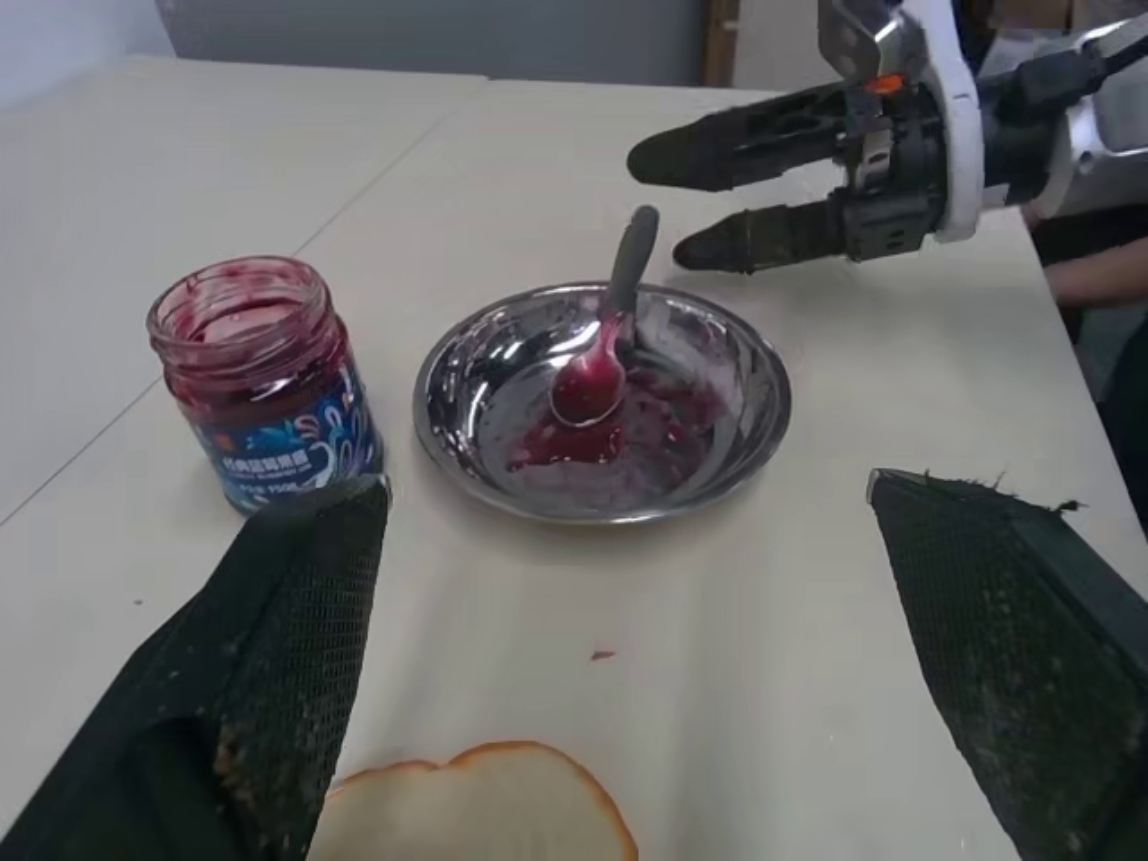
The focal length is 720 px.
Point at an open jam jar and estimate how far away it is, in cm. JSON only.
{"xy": [269, 382], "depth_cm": 20.1}
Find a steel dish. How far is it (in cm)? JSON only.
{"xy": [625, 485], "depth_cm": 24.8}
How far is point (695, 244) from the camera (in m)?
0.332
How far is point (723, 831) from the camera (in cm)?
16.9
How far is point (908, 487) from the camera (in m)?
0.090
